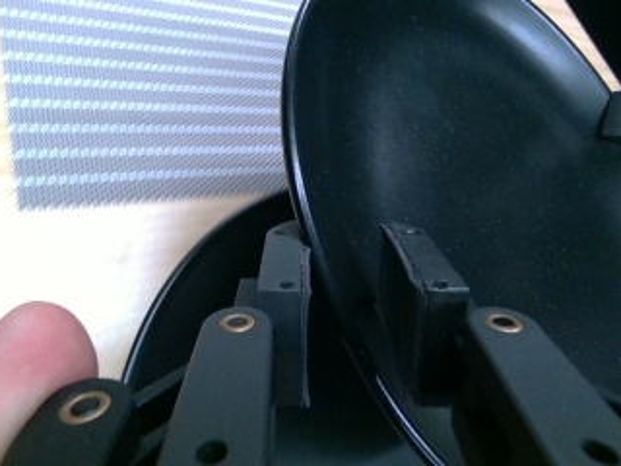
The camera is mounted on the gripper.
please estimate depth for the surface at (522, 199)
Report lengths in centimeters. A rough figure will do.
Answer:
18 centimeters
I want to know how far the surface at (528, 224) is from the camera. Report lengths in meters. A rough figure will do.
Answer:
0.18 meters
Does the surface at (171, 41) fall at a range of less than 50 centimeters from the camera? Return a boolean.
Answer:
true
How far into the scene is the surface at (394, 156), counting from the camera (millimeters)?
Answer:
158 millimeters
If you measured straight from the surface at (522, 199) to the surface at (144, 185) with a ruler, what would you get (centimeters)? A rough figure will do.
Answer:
17 centimeters
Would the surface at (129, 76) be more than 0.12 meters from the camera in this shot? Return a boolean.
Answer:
true
